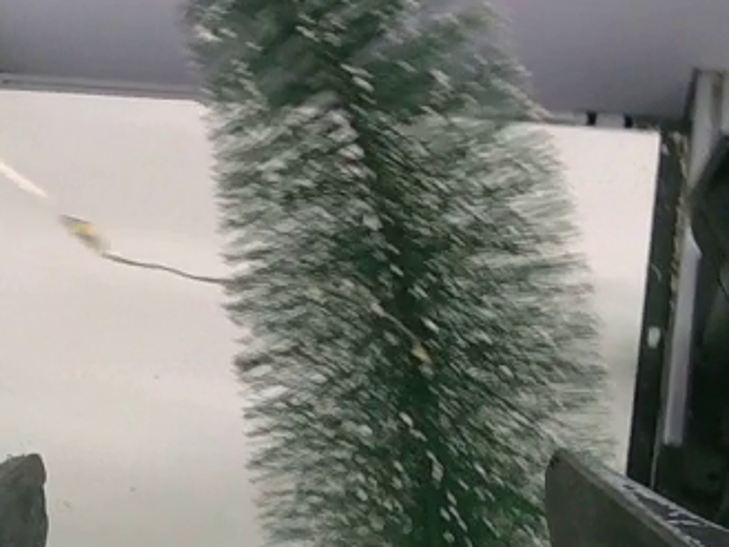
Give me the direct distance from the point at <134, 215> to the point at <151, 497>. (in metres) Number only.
0.271
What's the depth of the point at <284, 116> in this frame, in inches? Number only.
8.4
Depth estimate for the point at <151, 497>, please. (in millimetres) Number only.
501
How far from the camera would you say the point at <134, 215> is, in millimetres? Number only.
695
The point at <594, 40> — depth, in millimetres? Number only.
758
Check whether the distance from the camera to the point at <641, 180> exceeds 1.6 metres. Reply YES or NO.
NO.
